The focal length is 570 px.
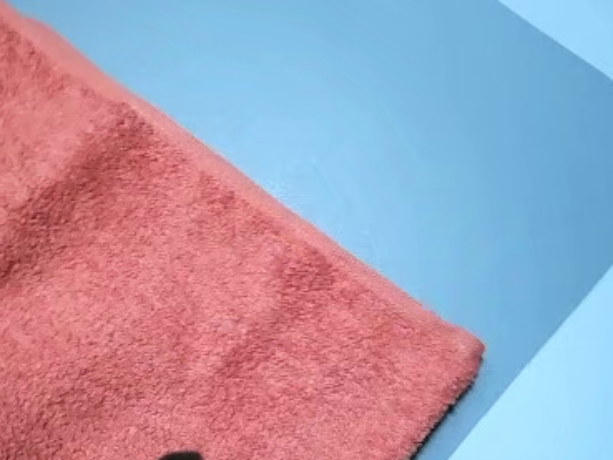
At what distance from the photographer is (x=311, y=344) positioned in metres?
0.19

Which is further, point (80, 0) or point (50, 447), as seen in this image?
point (80, 0)

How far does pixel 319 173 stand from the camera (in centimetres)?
21.3

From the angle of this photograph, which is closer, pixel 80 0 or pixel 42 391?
pixel 42 391

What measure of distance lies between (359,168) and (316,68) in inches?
1.61

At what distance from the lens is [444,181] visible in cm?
21.1

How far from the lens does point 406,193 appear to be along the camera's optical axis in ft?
0.69

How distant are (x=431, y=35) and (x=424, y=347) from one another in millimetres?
113

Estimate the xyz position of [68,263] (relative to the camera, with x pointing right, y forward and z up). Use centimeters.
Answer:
(-8.4, 20.0, -1.1)

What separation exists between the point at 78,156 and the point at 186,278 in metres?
0.06

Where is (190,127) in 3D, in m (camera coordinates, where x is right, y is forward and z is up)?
(-0.043, 0.220, 0.038)

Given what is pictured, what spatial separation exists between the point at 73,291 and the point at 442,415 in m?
0.13

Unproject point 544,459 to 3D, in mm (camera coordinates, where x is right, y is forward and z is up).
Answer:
(79, 187, -76)

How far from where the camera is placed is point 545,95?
0.711 feet

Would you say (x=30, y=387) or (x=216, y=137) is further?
(x=216, y=137)

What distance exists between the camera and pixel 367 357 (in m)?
0.19

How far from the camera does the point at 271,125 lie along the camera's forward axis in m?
0.22

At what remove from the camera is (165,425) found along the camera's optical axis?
189 millimetres

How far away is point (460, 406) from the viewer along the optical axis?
0.19 meters

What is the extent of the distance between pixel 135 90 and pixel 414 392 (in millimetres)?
150

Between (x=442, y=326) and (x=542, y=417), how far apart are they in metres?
0.05
